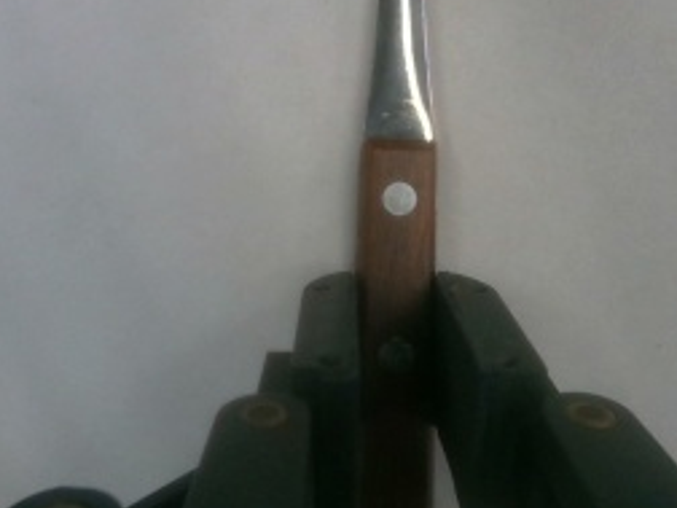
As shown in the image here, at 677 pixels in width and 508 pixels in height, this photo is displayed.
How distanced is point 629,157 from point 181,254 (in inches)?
3.39

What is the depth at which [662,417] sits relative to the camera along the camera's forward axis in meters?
0.11

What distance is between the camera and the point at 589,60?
10.9 centimetres

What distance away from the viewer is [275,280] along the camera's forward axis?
4.37 inches

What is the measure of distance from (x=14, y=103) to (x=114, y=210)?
28 mm

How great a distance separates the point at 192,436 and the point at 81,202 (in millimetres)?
50

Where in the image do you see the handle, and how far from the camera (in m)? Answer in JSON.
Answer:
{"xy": [396, 227], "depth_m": 0.086}

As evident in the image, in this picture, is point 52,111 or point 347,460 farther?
point 52,111

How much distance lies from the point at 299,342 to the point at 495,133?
0.192 feet

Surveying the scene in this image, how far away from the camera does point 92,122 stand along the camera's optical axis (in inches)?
4.42

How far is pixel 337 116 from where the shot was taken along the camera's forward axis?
0.11 m

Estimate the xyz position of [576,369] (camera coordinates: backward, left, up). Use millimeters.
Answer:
(-109, -45, -22)

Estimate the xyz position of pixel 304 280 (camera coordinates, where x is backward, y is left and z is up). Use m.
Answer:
(-0.111, 0.006, -0.005)

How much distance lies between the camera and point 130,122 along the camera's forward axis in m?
0.11

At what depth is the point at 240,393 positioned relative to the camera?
11.1cm

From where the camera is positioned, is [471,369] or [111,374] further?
[111,374]

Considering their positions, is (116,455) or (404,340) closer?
(404,340)

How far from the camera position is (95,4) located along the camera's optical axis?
0.368 feet
